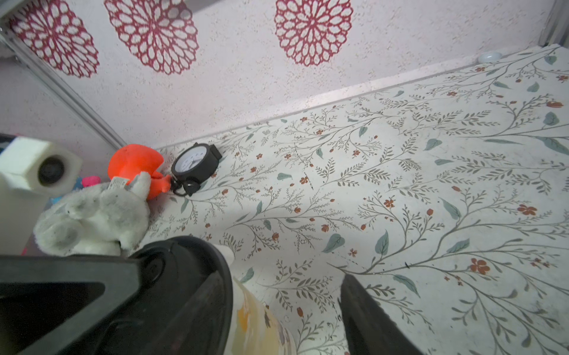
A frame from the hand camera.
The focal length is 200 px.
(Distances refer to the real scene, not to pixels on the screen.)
How far is the spot at [285, 129] away from the spot at [112, 146]?
Answer: 65.8 cm
If I drew a straight line from the spot at [305, 103] to the spot at [305, 273], how long would it be?
Answer: 43.5 cm
Camera distance of the spot at [221, 191]?
Answer: 43.1 cm
Please determine how far apart the spot at [515, 169] and the spot at [221, 191] are.
Answer: 47.2 cm
Which is the more distant of the spot at [515, 169] and the spot at [285, 129]?
Answer: The spot at [285, 129]
please estimate depth for the spot at [172, 48]
Answer: 50.8 cm
